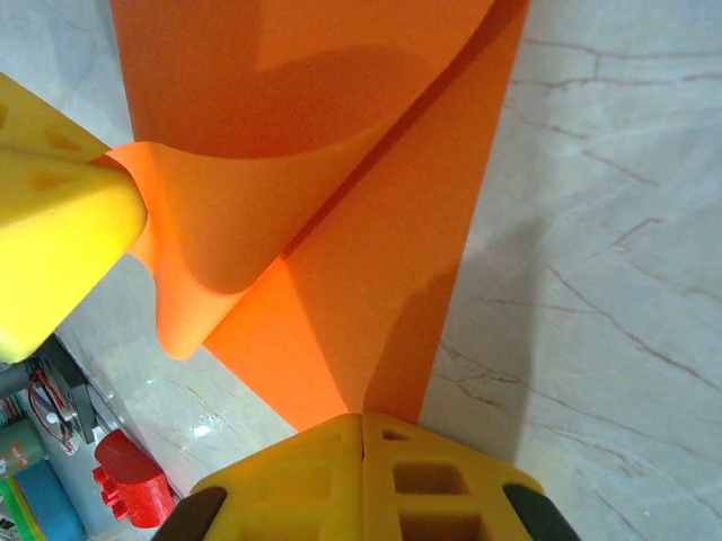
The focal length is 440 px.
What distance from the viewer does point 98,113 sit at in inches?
5.20

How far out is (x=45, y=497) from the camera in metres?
0.681

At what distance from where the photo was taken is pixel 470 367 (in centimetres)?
6.9

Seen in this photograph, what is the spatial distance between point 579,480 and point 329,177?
60mm

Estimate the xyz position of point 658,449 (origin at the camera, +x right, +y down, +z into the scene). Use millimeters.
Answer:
(37, 22, 54)

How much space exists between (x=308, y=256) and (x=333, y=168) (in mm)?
20

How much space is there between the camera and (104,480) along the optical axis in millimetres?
241

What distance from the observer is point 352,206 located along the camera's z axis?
74mm

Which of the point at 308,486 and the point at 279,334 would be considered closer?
the point at 308,486

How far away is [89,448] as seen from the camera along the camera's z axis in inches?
15.04

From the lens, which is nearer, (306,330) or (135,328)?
(306,330)

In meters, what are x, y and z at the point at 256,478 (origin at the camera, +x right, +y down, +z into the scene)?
(-0.015, 0.031, 0.067)

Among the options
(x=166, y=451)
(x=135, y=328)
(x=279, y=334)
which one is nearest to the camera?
(x=279, y=334)

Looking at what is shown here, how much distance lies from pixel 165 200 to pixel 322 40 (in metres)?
0.046

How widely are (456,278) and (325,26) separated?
0.042m

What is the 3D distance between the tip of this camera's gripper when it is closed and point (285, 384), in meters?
0.026

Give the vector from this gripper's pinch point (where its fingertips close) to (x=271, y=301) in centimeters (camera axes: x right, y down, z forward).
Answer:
(-2.1, -2.8, 0.8)

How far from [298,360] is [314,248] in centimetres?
3.0

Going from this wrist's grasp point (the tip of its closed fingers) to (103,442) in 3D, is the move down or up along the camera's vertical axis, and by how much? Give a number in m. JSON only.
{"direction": "down", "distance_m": 0.066}

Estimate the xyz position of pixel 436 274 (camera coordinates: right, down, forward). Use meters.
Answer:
(0.012, 0.000, 0.068)

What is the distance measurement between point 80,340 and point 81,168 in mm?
219

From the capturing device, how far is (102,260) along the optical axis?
89 millimetres

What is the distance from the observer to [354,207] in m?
0.074

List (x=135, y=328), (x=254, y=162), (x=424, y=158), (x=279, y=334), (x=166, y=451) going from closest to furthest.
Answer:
(x=424, y=158), (x=254, y=162), (x=279, y=334), (x=135, y=328), (x=166, y=451)

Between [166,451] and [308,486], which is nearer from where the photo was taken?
[308,486]

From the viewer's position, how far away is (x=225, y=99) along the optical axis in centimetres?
8.6

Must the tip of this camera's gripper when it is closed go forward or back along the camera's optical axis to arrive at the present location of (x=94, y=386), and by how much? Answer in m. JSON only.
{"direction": "forward", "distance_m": 0.189}
